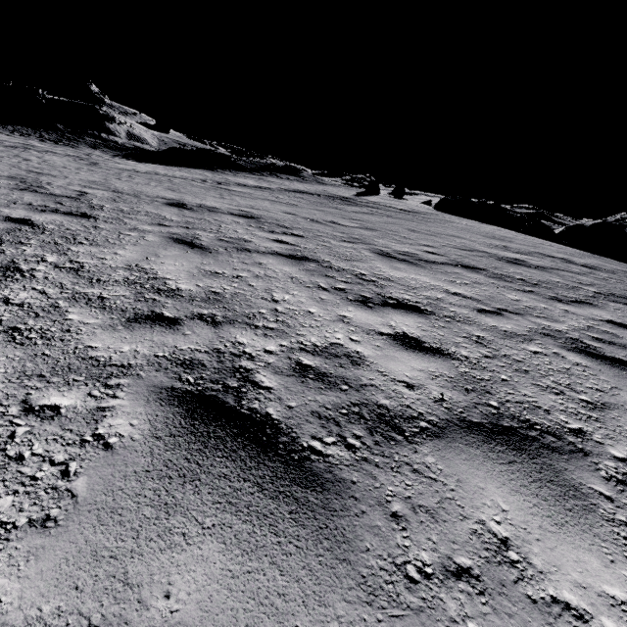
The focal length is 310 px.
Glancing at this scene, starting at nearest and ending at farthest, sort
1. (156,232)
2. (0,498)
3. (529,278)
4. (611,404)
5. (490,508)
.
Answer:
(0,498) < (490,508) < (611,404) < (156,232) < (529,278)

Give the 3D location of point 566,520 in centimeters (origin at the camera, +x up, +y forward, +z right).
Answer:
(-99, 150, 121)

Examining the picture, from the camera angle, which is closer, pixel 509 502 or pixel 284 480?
pixel 284 480

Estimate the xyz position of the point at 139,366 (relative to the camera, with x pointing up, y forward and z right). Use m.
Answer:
(-0.35, 2.03, -1.13)

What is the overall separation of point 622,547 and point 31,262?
5039 mm

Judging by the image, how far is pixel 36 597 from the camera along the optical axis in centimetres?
95

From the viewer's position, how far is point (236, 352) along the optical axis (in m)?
2.38

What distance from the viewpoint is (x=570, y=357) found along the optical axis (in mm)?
3352

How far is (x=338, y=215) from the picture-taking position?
13.1m

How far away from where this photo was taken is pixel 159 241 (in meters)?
4.90

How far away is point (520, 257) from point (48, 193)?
12.9 m

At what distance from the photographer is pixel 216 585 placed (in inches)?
41.4

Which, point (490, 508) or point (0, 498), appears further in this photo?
point (490, 508)

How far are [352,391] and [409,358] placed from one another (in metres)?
0.82

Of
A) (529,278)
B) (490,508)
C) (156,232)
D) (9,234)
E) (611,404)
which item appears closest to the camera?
(490,508)

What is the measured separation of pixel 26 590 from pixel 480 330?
3935 millimetres

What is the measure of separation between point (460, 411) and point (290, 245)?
479 cm

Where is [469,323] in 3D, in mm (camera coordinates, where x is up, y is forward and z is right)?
(-124, 3785, 1887)

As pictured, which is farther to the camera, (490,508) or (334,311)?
(334,311)

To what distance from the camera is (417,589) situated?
3.73ft

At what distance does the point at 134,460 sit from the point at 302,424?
835mm

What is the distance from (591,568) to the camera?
1310 mm

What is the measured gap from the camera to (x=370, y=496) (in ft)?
4.76
